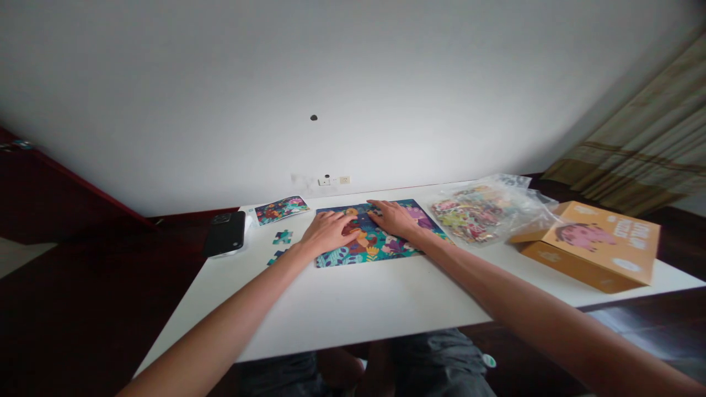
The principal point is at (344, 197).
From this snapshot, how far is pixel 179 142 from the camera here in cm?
120.2

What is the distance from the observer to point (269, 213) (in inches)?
21.07

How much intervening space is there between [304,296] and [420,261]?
9.51 inches

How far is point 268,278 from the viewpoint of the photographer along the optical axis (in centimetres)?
28.5

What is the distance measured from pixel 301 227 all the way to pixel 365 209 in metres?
0.198

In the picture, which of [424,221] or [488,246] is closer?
[488,246]

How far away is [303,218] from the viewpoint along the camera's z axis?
0.501 meters

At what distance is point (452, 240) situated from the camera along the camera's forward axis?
0.394 m

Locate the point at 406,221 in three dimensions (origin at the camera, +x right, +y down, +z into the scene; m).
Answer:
(0.142, 0.073, 0.390)

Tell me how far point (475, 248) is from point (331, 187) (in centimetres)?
120.3

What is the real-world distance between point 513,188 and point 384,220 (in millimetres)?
344

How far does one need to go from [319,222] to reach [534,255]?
0.444m

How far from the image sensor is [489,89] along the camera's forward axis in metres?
1.088

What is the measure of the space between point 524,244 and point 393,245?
0.857 ft

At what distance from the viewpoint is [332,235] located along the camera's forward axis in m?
0.366

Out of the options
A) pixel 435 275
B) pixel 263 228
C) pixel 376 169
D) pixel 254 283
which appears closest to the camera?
pixel 254 283

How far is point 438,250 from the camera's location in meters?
0.319

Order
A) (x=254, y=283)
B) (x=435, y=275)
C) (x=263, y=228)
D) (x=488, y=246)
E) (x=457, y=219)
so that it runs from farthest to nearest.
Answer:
(x=263, y=228)
(x=457, y=219)
(x=488, y=246)
(x=435, y=275)
(x=254, y=283)

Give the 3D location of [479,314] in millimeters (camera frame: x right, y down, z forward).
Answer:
(213, 240, 265)

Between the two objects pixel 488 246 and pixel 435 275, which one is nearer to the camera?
pixel 435 275

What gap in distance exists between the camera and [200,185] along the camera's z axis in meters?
1.401

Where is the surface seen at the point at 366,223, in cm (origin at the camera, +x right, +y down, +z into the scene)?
(6.1, 9.2, 45.6)
